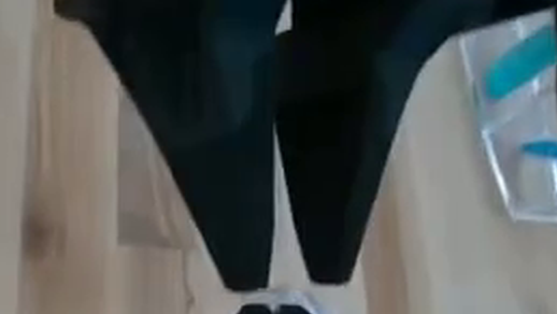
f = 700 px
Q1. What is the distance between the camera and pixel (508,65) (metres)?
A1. 0.455 meters

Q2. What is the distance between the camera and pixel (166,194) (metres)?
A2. 0.336 meters

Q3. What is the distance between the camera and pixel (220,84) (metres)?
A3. 0.143 meters

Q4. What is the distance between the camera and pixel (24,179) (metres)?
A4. 0.306 meters

